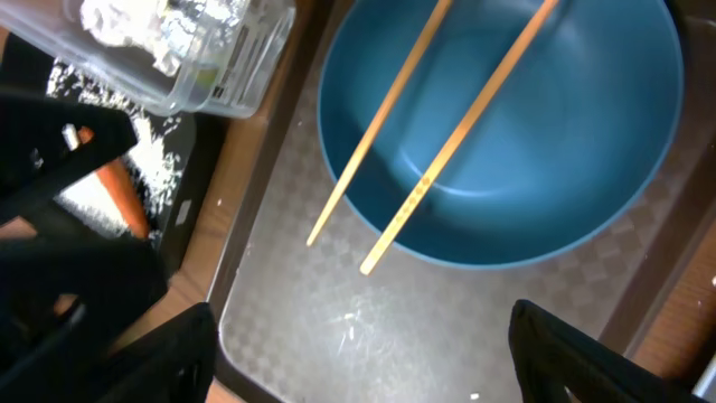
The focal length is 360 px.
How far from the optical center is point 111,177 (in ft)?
1.163

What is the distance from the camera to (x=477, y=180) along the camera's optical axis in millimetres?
259

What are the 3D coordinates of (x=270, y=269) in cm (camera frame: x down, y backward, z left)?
(6.1, -32.1, 7.5)

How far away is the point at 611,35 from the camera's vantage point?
0.692 ft

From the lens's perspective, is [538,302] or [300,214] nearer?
[538,302]

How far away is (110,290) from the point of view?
0.067 m

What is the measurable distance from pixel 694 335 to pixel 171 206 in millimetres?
381

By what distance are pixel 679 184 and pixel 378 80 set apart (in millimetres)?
205

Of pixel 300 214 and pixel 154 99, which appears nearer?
pixel 154 99

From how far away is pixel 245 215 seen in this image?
31.8cm

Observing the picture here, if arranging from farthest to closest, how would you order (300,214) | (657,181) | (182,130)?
(182,130)
(300,214)
(657,181)

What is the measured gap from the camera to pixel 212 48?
0.808ft

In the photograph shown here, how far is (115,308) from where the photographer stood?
68 mm

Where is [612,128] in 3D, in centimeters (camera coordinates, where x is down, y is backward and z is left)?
(-4.3, -21.8, -15.6)

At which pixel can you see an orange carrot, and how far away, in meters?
[112,185], 0.354 meters

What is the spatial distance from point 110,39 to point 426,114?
310mm

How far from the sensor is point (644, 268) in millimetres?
227

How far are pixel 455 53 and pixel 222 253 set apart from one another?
0.826ft
